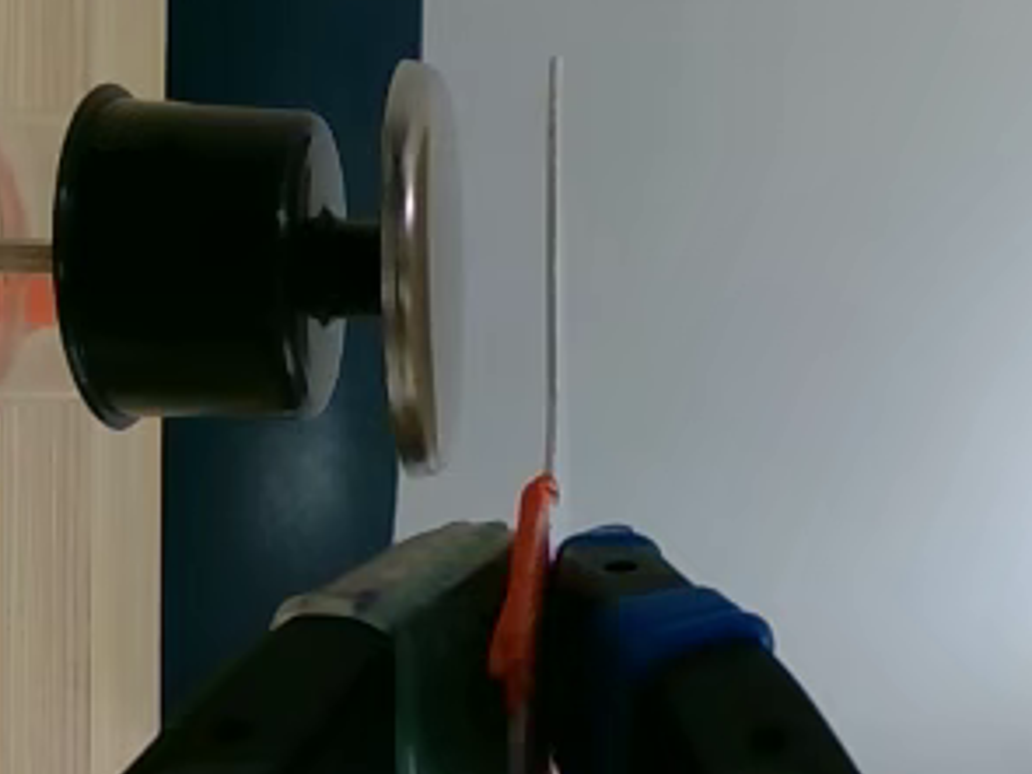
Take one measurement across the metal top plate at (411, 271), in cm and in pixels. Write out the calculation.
Real size ≈ 4.5 cm
Edge pixels: (419, 61), (419, 471)
Size in pixels = 471 - 61 = 410 px
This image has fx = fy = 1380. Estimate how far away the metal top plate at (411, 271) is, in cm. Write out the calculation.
Distance = focal length * real size / size in pixels = 1380 * 4.5 / 410 = 15.1 cm
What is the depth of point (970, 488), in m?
1.641
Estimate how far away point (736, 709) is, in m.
0.096
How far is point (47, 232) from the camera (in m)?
0.142
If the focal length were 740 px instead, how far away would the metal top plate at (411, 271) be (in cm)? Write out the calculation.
Distance = focal length * real size / size in pixels = 740 * 4.5 / 410 = 8.1 cm
